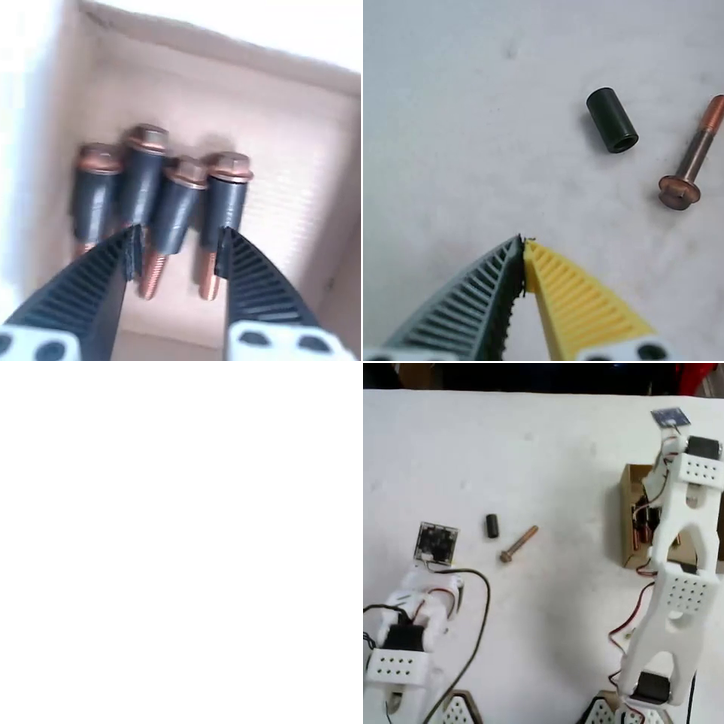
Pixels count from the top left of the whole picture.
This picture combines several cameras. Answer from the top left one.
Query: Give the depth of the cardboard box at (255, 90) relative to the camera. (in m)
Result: That's 0.156 m.
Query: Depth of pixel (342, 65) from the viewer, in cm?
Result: 11.0 cm.
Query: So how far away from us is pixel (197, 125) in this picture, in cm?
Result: 15.8 cm from the camera.
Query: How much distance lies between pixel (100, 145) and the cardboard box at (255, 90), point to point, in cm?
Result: Roughly 7.4 cm.
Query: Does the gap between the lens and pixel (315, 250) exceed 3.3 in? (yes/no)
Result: Yes
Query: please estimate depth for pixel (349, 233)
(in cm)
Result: Maybe 18.0 cm.
